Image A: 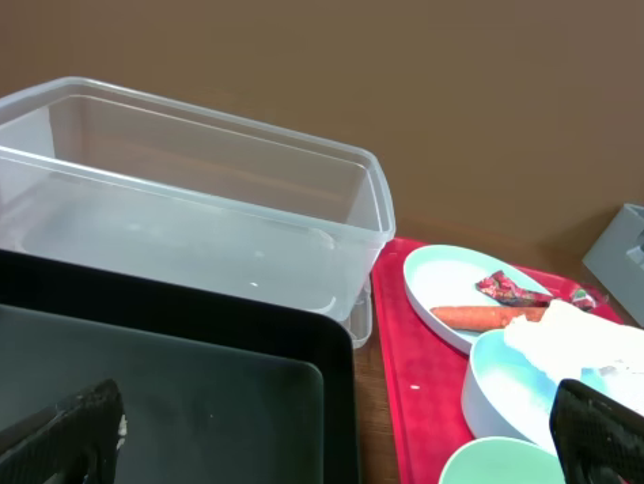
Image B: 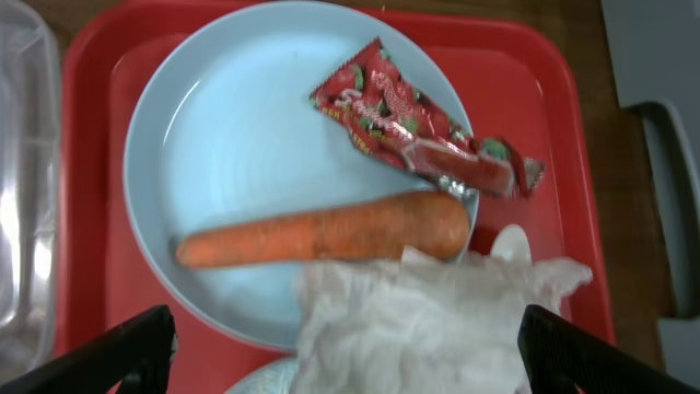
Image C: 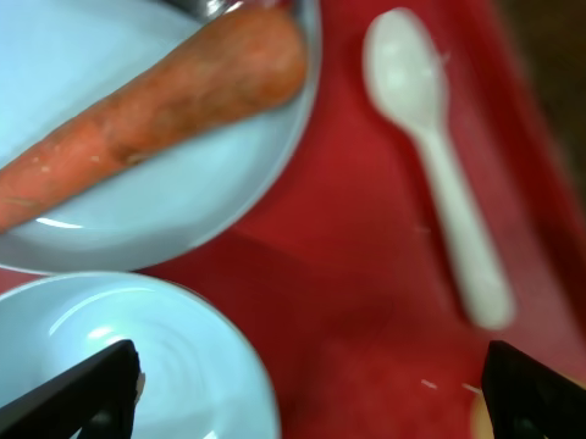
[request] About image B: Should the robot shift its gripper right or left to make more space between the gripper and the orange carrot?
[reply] Left.
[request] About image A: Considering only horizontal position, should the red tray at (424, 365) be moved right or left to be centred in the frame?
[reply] Left.
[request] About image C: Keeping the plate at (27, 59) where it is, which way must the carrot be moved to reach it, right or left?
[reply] Left.
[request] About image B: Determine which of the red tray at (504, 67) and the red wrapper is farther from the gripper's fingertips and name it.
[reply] The red tray.
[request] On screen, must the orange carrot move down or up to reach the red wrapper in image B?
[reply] Up.
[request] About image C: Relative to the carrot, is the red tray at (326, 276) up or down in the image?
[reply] Down.
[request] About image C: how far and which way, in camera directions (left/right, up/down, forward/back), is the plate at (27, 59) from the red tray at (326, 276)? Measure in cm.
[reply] 12.1 centimeters to the left; 9.1 centimeters up; 2.9 centimeters back.
